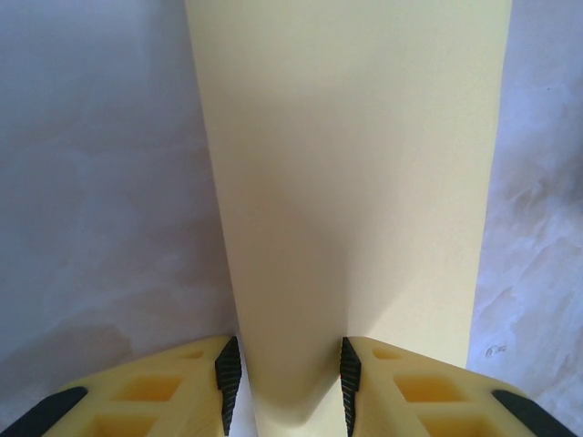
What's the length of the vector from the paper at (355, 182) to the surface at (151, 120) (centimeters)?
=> The distance is about 5.0 centimeters.
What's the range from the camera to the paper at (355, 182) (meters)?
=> The camera is 0.092 meters from the paper at (355, 182).
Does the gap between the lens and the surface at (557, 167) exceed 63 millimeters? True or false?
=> True
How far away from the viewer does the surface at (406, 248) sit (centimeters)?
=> Roughly 10.7 centimeters from the viewpoint.
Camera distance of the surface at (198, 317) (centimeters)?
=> I'd estimate 8.5 centimeters.
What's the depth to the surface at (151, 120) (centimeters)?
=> It's about 6.8 centimeters away.
